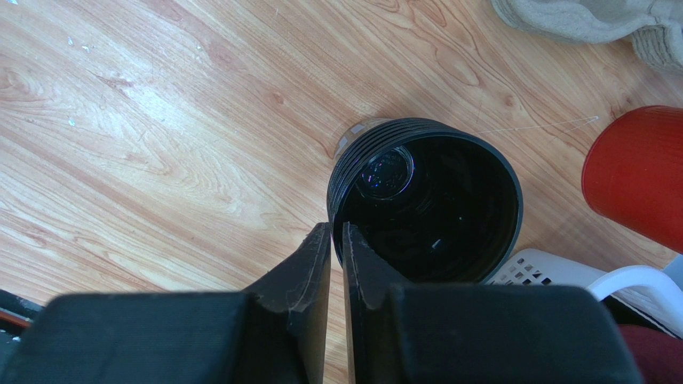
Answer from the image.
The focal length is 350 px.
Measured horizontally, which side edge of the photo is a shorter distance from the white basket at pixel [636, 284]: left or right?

right

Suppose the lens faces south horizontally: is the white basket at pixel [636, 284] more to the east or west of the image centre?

west

